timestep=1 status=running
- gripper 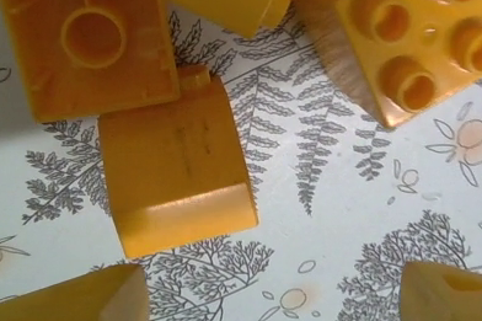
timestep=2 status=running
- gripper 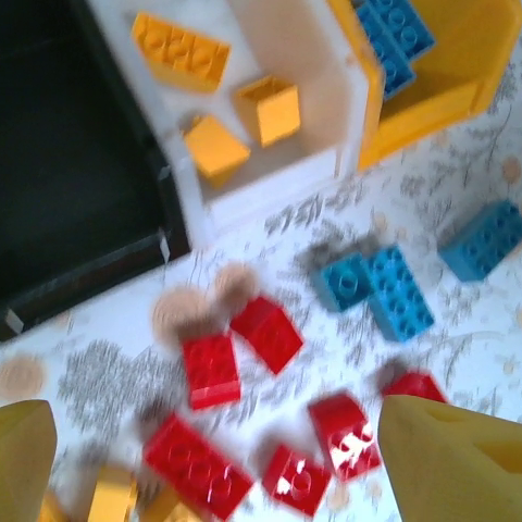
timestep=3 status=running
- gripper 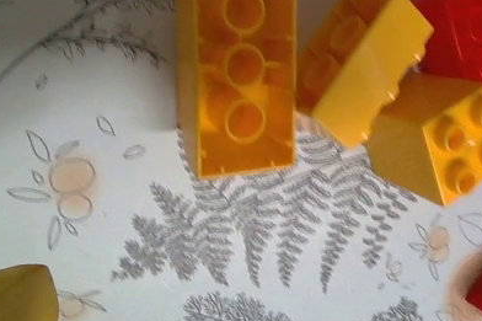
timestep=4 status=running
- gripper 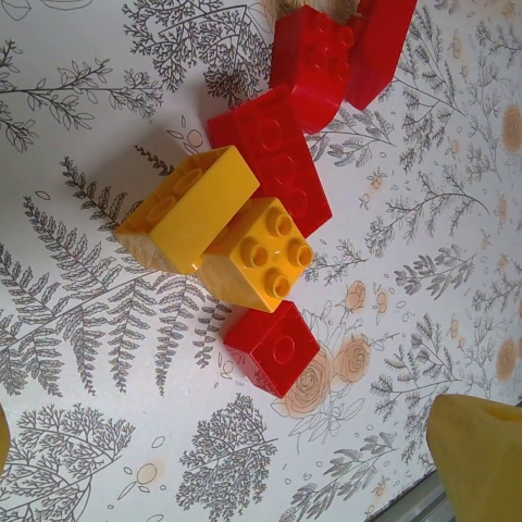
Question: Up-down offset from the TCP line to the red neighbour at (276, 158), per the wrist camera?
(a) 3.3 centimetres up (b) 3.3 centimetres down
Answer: a

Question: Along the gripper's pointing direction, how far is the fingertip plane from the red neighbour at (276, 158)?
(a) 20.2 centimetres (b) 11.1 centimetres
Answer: b

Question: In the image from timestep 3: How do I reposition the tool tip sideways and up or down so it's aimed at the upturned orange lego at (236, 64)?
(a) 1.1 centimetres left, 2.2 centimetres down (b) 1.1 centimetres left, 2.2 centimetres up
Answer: b

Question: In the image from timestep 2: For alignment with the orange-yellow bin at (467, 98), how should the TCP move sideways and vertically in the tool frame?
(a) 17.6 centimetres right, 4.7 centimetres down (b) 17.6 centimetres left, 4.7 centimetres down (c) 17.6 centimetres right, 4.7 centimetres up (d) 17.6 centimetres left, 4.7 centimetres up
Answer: c

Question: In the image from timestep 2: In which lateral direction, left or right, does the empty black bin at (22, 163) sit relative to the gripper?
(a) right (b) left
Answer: b

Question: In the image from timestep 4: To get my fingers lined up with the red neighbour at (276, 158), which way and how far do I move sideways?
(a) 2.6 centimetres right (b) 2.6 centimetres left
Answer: a

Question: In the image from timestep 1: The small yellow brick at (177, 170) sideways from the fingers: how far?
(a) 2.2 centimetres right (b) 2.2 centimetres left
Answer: b

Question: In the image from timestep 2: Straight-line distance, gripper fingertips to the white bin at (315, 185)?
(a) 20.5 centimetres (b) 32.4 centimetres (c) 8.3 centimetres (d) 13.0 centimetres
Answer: a

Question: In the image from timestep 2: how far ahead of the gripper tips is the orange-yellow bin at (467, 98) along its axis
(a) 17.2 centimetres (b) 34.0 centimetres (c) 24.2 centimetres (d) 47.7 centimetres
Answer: c

